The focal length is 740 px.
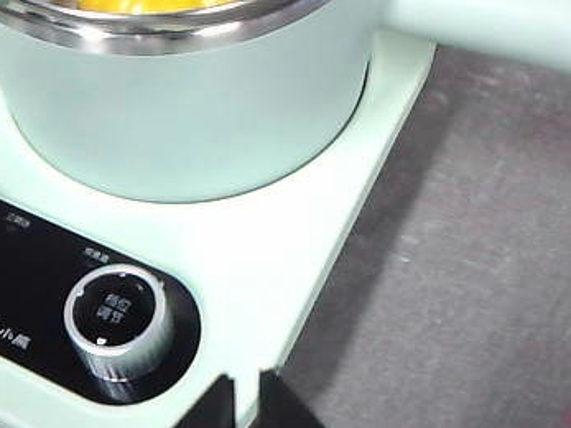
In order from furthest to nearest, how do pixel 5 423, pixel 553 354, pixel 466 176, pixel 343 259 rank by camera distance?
pixel 466 176, pixel 343 259, pixel 553 354, pixel 5 423

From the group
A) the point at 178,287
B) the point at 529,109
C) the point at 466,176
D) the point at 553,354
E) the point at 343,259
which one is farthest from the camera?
the point at 529,109

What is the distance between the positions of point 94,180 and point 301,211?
7.9 centimetres

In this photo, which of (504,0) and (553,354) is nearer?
(504,0)

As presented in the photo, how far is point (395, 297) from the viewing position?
0.324 meters

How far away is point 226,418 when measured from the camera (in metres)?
0.103

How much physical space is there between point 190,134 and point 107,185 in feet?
0.158

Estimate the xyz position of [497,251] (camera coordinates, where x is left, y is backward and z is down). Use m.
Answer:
(-0.094, -0.338, 0.017)

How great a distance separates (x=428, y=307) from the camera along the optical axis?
32.2 centimetres

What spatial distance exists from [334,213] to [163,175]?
66 millimetres

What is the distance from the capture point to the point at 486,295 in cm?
32.5

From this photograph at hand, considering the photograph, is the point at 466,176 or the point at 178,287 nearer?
the point at 178,287

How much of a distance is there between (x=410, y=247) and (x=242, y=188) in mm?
96

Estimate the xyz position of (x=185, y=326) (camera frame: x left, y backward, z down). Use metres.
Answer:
(0.034, -0.249, 0.038)

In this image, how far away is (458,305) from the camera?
0.323 meters

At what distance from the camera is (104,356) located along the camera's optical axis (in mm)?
227

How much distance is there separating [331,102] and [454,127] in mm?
124

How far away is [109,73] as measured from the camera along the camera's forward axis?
220 millimetres

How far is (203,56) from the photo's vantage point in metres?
0.216

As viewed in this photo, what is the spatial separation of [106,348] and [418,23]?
152mm

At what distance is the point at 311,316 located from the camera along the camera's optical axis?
1.044ft

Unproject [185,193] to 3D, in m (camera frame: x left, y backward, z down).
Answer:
(0.037, -0.275, -0.008)

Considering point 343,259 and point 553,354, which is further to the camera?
point 343,259
